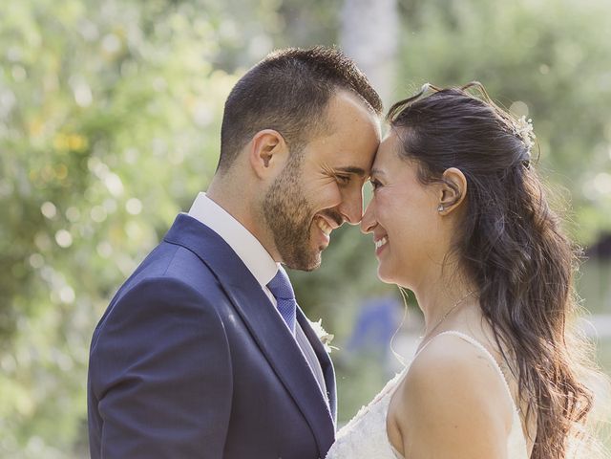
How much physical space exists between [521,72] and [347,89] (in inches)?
434

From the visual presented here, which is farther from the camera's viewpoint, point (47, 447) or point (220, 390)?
point (47, 447)

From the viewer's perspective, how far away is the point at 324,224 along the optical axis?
2.65m

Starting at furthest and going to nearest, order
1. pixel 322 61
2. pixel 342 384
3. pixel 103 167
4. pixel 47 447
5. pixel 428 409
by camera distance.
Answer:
pixel 342 384, pixel 47 447, pixel 103 167, pixel 322 61, pixel 428 409

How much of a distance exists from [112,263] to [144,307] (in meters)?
2.58

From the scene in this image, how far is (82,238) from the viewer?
4.52 meters

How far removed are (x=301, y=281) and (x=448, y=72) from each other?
5217 millimetres

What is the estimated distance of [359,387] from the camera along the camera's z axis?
9078 millimetres

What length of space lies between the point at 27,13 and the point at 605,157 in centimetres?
1176

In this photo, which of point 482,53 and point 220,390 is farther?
point 482,53

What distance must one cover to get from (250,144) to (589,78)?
38.8 feet

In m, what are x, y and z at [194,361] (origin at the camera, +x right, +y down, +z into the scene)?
(-0.25, 0.30, 2.15)

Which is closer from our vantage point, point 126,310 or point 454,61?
point 126,310

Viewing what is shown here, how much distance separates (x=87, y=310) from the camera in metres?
4.89

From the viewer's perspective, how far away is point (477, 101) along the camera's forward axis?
8.32ft

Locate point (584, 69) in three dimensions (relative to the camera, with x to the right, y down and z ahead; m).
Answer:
(3.96, -2.27, 13.58)

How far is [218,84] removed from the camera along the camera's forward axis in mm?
5348

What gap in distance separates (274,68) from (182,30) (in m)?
2.47

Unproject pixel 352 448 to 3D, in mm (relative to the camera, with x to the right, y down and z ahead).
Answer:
(115, 532, 2334)

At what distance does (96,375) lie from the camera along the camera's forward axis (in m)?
2.21

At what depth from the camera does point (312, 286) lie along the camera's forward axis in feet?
30.6

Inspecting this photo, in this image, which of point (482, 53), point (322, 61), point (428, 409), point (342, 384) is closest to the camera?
point (428, 409)

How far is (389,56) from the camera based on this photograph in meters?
10.1
